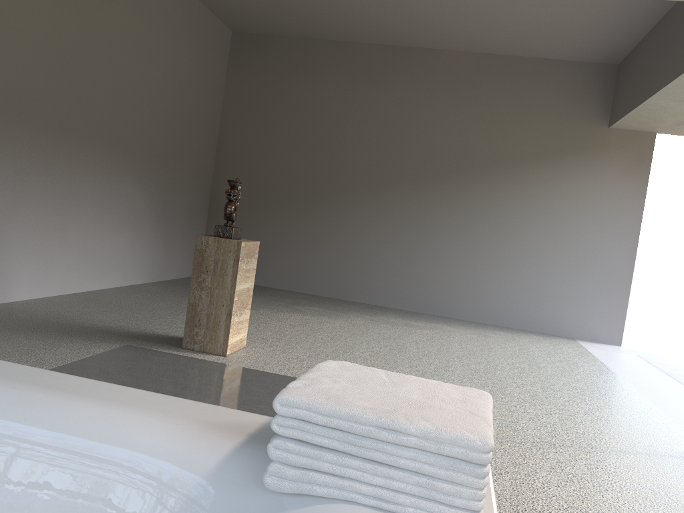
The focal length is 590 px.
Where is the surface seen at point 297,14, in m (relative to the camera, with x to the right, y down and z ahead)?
(-0.47, -2.49, 6.24)

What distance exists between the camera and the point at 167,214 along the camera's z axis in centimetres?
629

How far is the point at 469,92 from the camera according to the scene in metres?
6.67

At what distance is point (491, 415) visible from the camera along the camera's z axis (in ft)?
3.06

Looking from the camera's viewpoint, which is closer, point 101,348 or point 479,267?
point 101,348

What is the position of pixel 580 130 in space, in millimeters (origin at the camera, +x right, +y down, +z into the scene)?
(2601, -1307, 6452)

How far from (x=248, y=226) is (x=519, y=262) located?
10.5 feet

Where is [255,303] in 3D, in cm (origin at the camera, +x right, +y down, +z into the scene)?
(-84, 51, 574)

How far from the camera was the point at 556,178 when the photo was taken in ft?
21.4

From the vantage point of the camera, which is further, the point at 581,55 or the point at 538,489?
the point at 581,55

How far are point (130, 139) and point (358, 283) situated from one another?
9.76 ft

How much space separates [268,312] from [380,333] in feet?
3.41

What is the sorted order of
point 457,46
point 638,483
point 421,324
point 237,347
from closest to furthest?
point 638,483 → point 237,347 → point 421,324 → point 457,46

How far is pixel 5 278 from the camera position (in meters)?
4.12

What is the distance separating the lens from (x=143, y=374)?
9.72ft

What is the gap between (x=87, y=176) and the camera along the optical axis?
484cm

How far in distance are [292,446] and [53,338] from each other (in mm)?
3012

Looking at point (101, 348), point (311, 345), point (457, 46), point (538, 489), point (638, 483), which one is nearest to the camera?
point (538, 489)

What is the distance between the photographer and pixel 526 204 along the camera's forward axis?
259 inches

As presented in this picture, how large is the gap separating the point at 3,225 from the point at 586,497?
12.7 feet

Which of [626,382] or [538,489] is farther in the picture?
[626,382]

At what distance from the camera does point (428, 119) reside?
6.76 metres

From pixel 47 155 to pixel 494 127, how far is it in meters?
4.54
